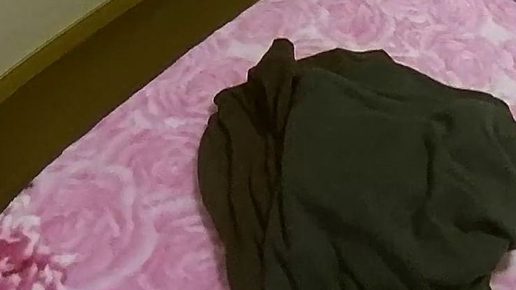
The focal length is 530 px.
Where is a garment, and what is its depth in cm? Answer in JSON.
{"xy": [368, 192], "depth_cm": 45.6}
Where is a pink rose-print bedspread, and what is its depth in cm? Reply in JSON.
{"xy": [111, 218], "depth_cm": 48.8}
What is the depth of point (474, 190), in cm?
45.4
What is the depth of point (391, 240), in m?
0.431
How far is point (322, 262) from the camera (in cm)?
44.3
